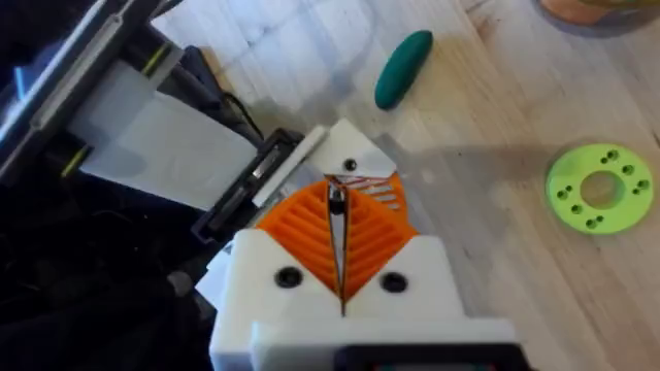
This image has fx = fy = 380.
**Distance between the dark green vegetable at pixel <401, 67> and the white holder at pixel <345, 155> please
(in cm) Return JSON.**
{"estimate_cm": 17}

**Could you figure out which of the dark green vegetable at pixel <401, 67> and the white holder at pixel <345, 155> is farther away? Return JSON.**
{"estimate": "dark green vegetable"}

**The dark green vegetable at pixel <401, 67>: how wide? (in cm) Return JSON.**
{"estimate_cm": 3}

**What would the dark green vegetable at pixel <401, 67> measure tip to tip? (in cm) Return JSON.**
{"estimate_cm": 9}

